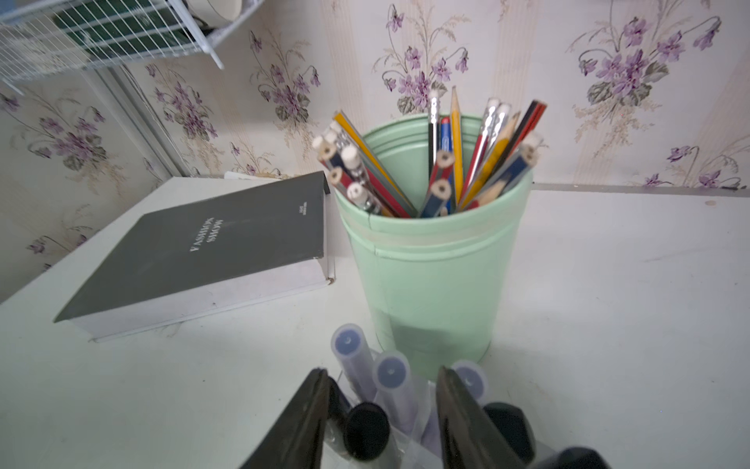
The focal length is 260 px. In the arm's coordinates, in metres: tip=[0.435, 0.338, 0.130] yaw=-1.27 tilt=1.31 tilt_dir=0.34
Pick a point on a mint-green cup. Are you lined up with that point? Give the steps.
Mint-green cup: at (431, 264)
Going straight down, the gripper lands at: (408, 459)
Gap right in the picture ≈ 0.024 m
Gap up in the picture ≈ 0.042 m
Picture right, in the arm's axes = (cos(yaw), sin(yaw)) = (cos(-1.27), sin(-1.27)) = (0.296, -0.955)
Picture up, in the arm's axes = (-sin(yaw), cos(yaw)) = (0.955, 0.296)
Move = gap right × picture right + gap up × picture up = 0.024 × (0.296, -0.955) + 0.042 × (0.955, 0.296) = (0.047, -0.010) m
Target = tip + move = (0.435, 0.338) + (0.047, -0.010) = (0.482, 0.328) m
Length of the move = √(0.047² + (-0.010)²) = 0.048 m
Lined up (within 0.02 m)? 0.048 ≥ 0.02, so no
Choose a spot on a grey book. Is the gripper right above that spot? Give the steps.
Grey book: at (222, 253)
Going straight down, the gripper lands at: (408, 459)
Gap right in the picture ≈ -0.186 m
Gap up in the picture ≈ 0.162 m
Picture right, in the arm's axes = (cos(yaw), sin(yaw)) = (cos(-1.27), sin(-1.27)) = (0.296, -0.955)
Picture up, in the arm's axes = (-sin(yaw), cos(yaw)) = (0.955, 0.296)
Move = gap right × picture right + gap up × picture up = -0.186 × (0.296, -0.955) + 0.162 × (0.955, 0.296) = (0.100, 0.226) m
Target = tip + move = (0.435, 0.338) + (0.100, 0.226) = (0.535, 0.564) m
Length of the move = √(0.100² + 0.226²) = 0.247 m
Lined up (within 0.02 m)? 0.247 ≥ 0.02, so no
